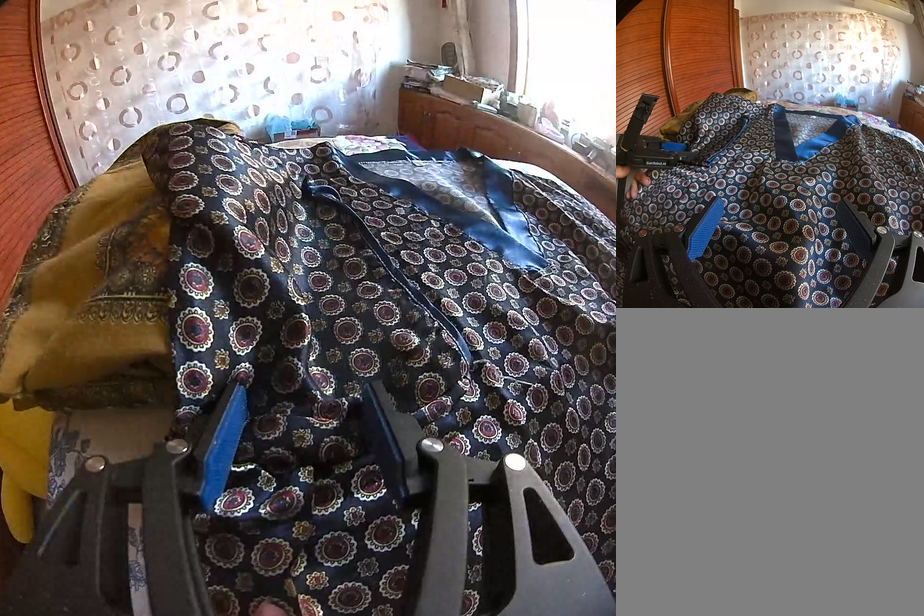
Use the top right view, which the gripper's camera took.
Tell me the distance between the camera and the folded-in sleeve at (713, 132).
0.303 meters
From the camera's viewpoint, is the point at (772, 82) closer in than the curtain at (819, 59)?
no
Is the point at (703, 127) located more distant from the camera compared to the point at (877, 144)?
yes
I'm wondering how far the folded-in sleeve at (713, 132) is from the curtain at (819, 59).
1.942 meters
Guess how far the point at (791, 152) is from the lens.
0.234 meters
